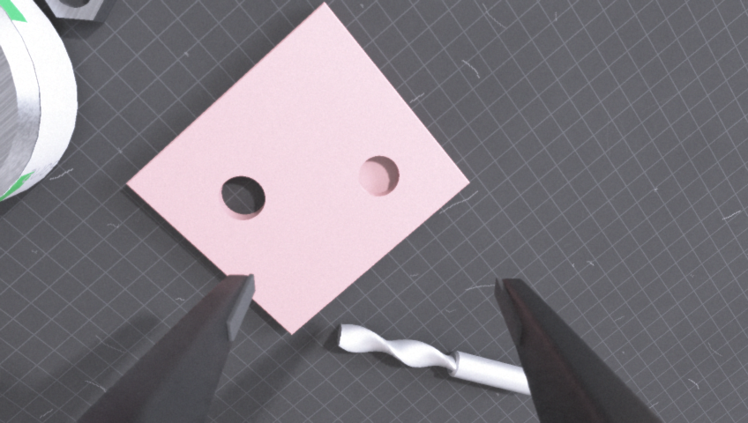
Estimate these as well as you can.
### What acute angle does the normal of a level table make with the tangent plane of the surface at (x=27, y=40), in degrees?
approx. 1 degree

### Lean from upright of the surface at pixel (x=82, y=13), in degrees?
approx. 90 degrees

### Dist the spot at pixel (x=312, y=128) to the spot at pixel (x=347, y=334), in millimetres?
approx. 89 millimeters

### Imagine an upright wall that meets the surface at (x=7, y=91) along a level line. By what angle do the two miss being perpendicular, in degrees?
approx. 0 degrees

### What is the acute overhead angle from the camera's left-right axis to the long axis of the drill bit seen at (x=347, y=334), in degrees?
approx. 20 degrees

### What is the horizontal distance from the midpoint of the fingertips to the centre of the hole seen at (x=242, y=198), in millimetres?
approx. 42 millimeters

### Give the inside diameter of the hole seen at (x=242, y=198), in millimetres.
approx. 18 millimeters

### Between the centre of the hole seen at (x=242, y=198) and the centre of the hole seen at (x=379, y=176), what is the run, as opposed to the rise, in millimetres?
approx. 53 millimeters

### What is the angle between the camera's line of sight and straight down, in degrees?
approx. 18 degrees

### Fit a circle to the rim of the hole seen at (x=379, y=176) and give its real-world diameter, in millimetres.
approx. 16 millimeters

